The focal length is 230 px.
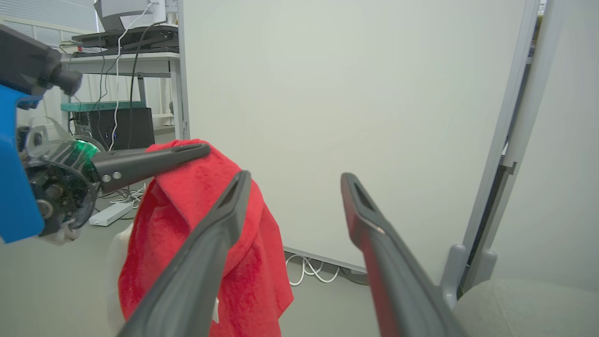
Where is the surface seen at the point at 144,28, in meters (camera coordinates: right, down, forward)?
(-0.597, -0.544, 0.873)

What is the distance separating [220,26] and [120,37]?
53.8cm

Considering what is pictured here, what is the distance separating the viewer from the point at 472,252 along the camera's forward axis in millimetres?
659

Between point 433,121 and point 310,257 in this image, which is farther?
point 310,257

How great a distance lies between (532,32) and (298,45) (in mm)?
559

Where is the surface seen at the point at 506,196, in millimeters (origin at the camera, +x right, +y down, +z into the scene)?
(553, 78, 587)

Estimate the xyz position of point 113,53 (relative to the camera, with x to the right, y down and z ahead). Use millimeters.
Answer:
(-791, -491, 955)

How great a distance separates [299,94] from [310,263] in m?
0.63

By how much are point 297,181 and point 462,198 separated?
0.48 meters

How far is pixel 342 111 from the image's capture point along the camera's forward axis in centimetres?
67.0

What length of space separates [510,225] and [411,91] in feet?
1.50

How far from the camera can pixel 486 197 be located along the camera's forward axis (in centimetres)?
60.4

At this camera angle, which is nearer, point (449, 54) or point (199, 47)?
point (449, 54)

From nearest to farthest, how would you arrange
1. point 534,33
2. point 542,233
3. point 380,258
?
point 380,258 < point 534,33 < point 542,233

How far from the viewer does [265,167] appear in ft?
2.65

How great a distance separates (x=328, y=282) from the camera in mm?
817

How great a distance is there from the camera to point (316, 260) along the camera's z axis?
0.92 meters

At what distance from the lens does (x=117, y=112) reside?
157.1 centimetres

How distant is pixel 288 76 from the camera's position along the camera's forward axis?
2.283ft

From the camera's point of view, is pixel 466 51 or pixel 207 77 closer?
pixel 466 51

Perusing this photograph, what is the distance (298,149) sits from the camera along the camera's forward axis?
0.75 meters

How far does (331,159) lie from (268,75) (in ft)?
1.08

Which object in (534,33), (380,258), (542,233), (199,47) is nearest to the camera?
(380,258)
